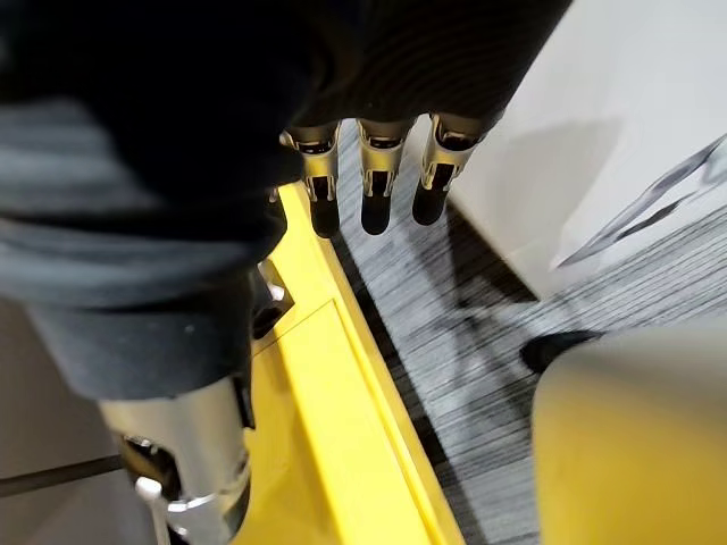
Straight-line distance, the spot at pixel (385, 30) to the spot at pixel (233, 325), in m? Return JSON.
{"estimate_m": 0.059}
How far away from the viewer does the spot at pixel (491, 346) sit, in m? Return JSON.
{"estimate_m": 0.589}
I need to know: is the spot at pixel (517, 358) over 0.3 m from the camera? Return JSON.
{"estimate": true}
